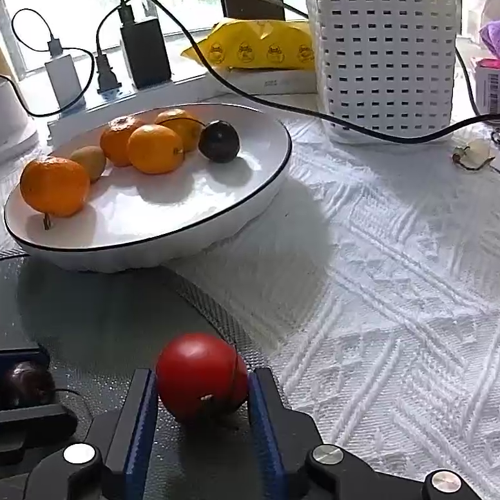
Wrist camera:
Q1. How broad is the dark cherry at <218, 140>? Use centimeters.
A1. 2.6

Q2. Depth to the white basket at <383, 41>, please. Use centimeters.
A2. 19.8

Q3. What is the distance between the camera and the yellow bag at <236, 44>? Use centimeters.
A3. 32.7

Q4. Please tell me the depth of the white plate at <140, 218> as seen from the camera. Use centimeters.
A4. 22.4

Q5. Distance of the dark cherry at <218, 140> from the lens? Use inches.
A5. 9.5

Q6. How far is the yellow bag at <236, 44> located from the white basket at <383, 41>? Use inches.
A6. 6.6

